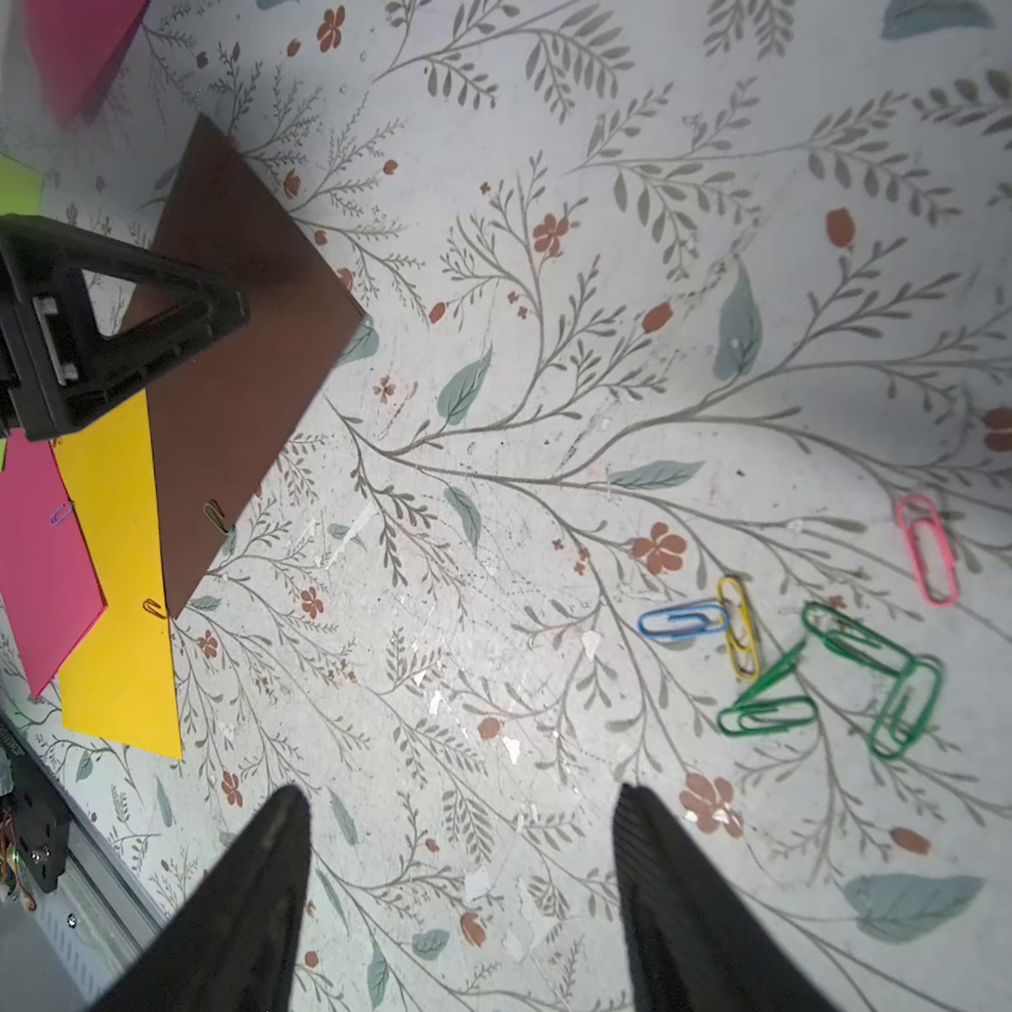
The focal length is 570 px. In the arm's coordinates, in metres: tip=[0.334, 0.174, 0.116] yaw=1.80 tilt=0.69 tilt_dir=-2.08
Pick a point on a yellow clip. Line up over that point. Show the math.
Yellow clip: at (743, 651)
Spot straight below the gripper: (640, 656)
Gap right in the picture: about 0.031 m
Gap up in the picture: about 0.006 m
Picture right, in the arm's axes = (cos(yaw), sin(yaw)) = (cos(1.80), sin(1.80)) = (-0.227, 0.974)
Picture up, in the arm's axes = (-sin(yaw), cos(yaw)) = (-0.974, -0.227)
Move = gap right * picture right + gap up * picture up = 0.031 * (-0.227, 0.974) + 0.006 * (-0.974, -0.227) = (-0.013, 0.029) m
Goal = tip + move = (0.334, 0.174) + (-0.013, 0.029) = (0.321, 0.203) m
Distance to move = sqrt((-0.013)^2 + 0.029^2) = 0.032 m
Lined up before moving (within 0.02 m)? 0.032 >= 0.02, so no
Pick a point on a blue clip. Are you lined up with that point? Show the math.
Blue clip: at (687, 620)
Spot straight below the gripper: (640, 656)
Gap right in the picture: about 0.014 m
Gap up in the picture: about 0.013 m
Picture right, in the arm's axes = (cos(yaw), sin(yaw)) = (cos(1.80), sin(1.80)) = (-0.227, 0.974)
Picture up, in the arm's axes = (-sin(yaw), cos(yaw)) = (-0.974, -0.227)
Move = gap right * picture right + gap up * picture up = 0.014 * (-0.227, 0.974) + 0.013 * (-0.974, -0.227) = (-0.016, 0.011) m
Goal = tip + move = (0.334, 0.174) + (-0.016, 0.011) = (0.318, 0.185) m
Distance to move = sqrt((-0.016)^2 + 0.011^2) = 0.019 m
Lined up (within 0.02 m)? 0.019 < 0.02, so yes
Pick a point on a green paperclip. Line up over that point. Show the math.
Green paperclip: at (777, 714)
Spot straight below the gripper: (640, 656)
Gap right in the picture: about 0.040 m
Gap up in the picture: about -0.010 m
Picture right, in the arm's axes = (cos(yaw), sin(yaw)) = (cos(1.80), sin(1.80)) = (-0.227, 0.974)
Picture up, in the arm's axes = (-sin(yaw), cos(yaw)) = (-0.974, -0.227)
Move = gap right * picture right + gap up * picture up = 0.040 * (-0.227, 0.974) + (-0.010) * (-0.974, -0.227) = (0.001, 0.041) m
Goal = tip + move = (0.334, 0.174) + (0.001, 0.041) = (0.335, 0.215) m
Distance to move = sqrt(0.001^2 + 0.041^2) = 0.041 m
Lined up before moving (within 0.02 m)? 0.041 >= 0.02, so no
